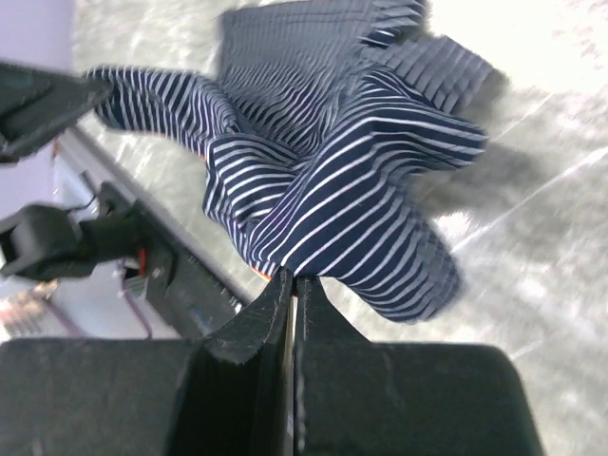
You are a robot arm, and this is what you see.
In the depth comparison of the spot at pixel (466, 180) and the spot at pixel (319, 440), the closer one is the spot at pixel (319, 440).
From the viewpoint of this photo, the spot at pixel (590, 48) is 191 mm away.
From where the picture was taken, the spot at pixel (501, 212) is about 231 mm away.
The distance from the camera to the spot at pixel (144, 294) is 539 mm.
